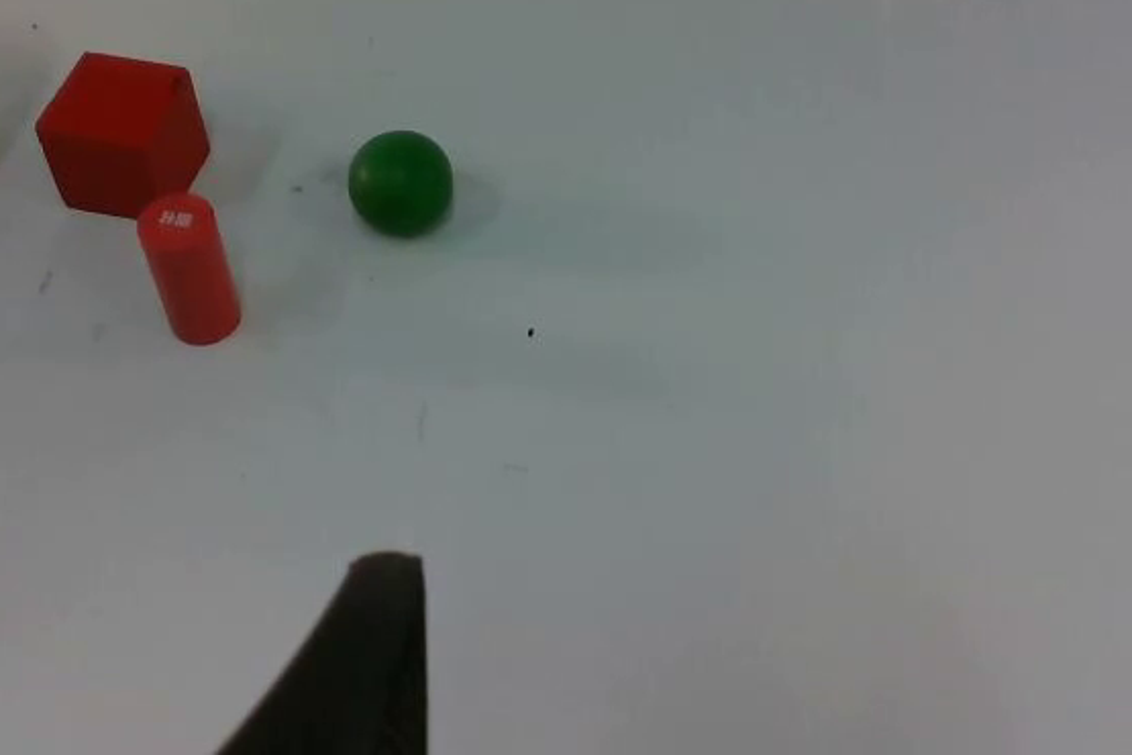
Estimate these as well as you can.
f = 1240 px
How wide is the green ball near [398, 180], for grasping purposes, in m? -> 0.044 metres.
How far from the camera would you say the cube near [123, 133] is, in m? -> 0.506 metres.
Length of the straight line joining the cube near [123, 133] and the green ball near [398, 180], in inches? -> 4.5 inches.
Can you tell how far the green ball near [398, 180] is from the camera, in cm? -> 50.7 centimetres.
